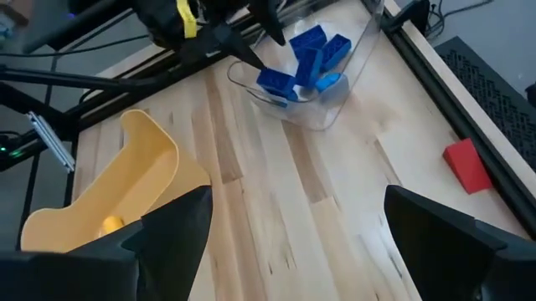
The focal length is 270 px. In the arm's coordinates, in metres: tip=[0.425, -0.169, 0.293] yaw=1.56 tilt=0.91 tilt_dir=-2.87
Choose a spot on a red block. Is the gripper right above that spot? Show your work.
Red block: pixel (466, 165)
Going straight down, the gripper lands at: (354, 267)
Gap right in the image ≈ 0.155 m
Gap up in the image ≈ 0.111 m
Image right, in the arm's axes = (cos(yaw), sin(yaw)) = (cos(1.56), sin(1.56)) = (0.011, 1.000)
Image up, in the arm's axes = (-sin(yaw), cos(yaw)) = (-1.000, 0.011)
Move = gap right × image right + gap up × image up = 0.155 × (0.011, 1.000) + 0.111 × (-1.000, 0.011) = (-0.109, 0.156) m
Target = tip + move = (0.425, -0.169) + (-0.109, 0.156) = (0.316, -0.013) m
Distance to move = √((-0.109)² + 0.156²) = 0.190 m
Lined up (within 0.02 m)? 0.190 ≥ 0.02, so no
